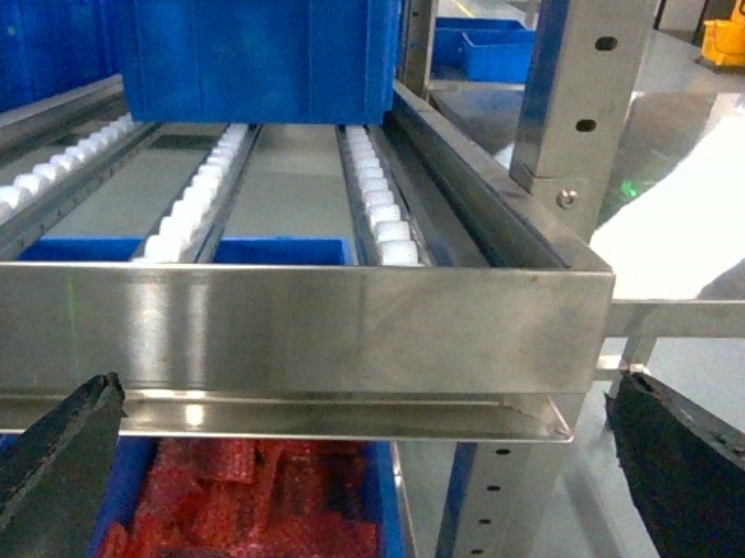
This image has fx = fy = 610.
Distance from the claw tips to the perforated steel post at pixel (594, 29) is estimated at 32 cm.
